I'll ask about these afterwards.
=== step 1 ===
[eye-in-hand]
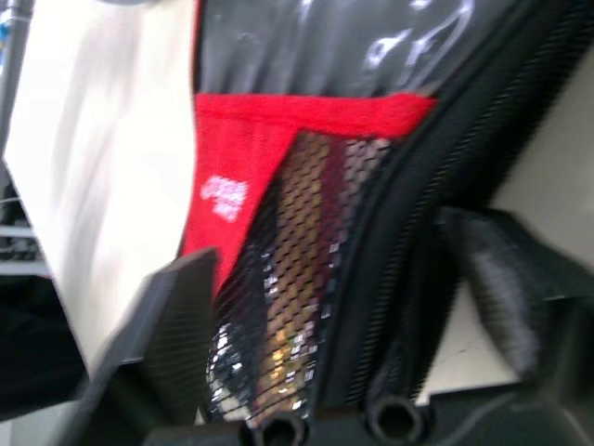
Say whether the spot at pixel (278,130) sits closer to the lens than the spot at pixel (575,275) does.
no

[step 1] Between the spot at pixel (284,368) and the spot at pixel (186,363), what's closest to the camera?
the spot at pixel (186,363)

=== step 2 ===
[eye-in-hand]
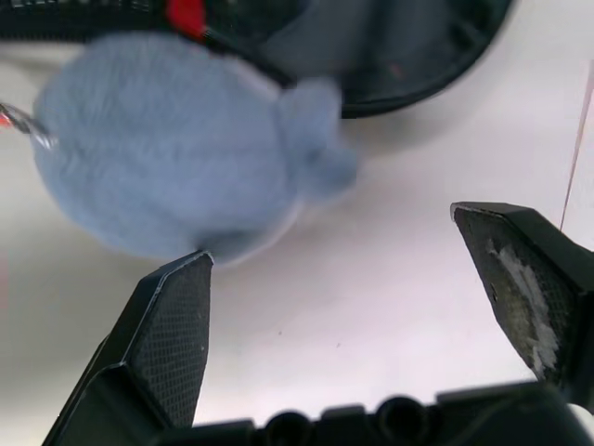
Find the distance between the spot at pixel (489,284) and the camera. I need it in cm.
approx. 9.0cm

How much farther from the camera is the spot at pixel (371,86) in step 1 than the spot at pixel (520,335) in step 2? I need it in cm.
3.5cm

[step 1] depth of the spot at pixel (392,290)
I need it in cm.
approx. 8.9cm

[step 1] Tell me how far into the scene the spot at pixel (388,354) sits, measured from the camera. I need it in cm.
approx. 9.2cm

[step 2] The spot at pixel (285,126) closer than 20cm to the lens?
yes

